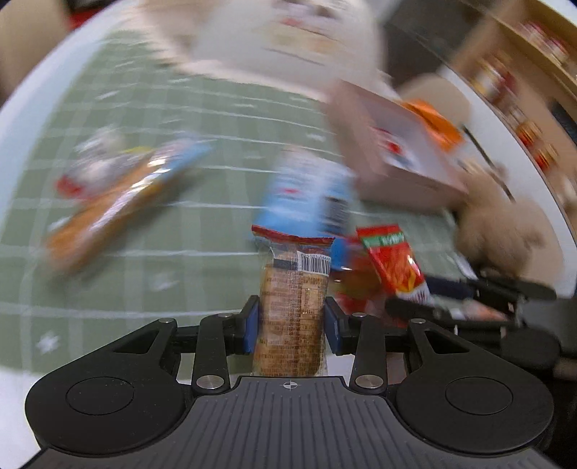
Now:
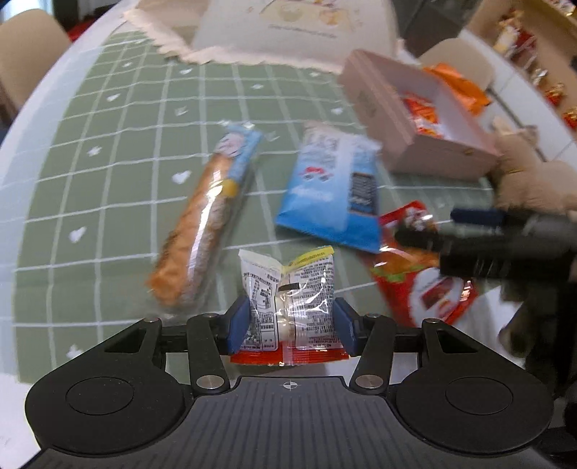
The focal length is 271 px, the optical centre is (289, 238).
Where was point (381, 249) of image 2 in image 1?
[347, 268]
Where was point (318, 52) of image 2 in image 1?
[305, 78]
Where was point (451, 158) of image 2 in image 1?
[420, 191]
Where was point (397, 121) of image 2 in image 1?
[372, 152]
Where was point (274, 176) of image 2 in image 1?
[252, 192]
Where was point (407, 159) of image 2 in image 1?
[378, 188]
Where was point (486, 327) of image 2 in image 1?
hidden
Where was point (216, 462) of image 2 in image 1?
on the gripper
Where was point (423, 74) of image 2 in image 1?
[401, 109]
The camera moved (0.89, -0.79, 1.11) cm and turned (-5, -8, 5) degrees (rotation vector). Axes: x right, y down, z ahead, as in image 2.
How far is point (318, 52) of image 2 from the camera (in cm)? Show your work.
Match in image 1: (305, 78)
Lens distortion: too large to triangulate
Depth ≈ 36.9 cm
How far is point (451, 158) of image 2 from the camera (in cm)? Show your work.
Match in image 1: (420, 191)
Lens distortion: too large to triangulate
Depth ≈ 28.7 cm
